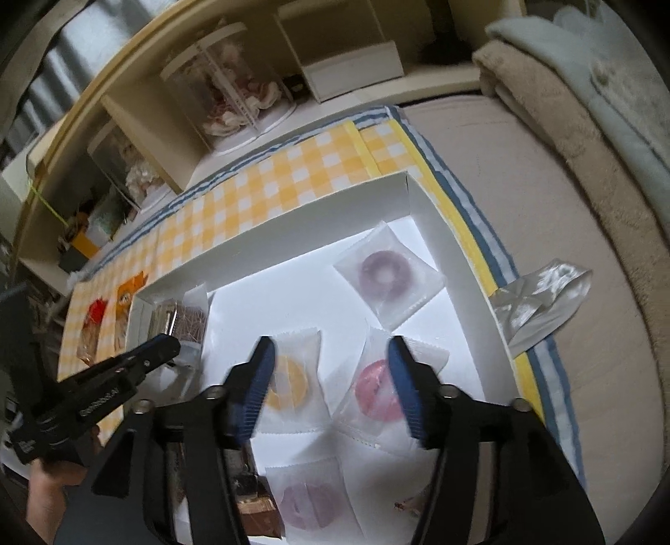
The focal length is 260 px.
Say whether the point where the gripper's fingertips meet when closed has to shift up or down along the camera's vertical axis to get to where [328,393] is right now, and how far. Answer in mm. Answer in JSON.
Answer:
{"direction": "down", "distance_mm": 47}

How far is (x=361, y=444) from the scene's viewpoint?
14.5 cm

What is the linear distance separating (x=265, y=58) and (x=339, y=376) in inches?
19.71

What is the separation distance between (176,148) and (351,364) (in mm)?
469

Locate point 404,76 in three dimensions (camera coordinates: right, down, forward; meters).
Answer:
(0.135, -0.359, 0.352)

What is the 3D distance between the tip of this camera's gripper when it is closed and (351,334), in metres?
0.06

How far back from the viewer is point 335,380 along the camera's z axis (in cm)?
17.2

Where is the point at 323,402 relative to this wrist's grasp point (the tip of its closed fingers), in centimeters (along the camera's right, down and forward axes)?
(-0.6, 5.3, 3.8)

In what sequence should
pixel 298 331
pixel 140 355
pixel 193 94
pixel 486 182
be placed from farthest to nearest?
pixel 193 94 → pixel 486 182 → pixel 298 331 → pixel 140 355

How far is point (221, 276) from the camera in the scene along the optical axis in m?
0.24

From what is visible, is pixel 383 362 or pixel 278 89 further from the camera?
pixel 278 89

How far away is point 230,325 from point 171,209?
0.27 meters

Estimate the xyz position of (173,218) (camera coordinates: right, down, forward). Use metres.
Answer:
(-0.239, -0.086, 0.339)

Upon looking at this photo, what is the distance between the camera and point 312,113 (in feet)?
1.21

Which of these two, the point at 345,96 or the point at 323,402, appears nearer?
the point at 323,402

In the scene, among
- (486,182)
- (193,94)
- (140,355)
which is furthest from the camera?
(193,94)

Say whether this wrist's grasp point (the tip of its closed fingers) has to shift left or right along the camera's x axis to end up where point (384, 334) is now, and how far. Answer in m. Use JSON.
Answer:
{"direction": "right", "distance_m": 0.037}

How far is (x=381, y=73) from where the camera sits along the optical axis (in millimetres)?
347

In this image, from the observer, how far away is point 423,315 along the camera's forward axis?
173 mm

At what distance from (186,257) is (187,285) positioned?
0.232 ft

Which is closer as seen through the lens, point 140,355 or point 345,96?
point 140,355

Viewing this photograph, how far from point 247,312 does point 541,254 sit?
271mm

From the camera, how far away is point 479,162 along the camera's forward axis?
0.24 m

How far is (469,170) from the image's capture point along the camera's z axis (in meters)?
0.24

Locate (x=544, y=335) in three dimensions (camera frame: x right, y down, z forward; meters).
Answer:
(0.155, 0.044, 0.135)

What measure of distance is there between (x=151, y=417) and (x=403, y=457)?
146 millimetres

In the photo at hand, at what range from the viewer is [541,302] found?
0.473ft
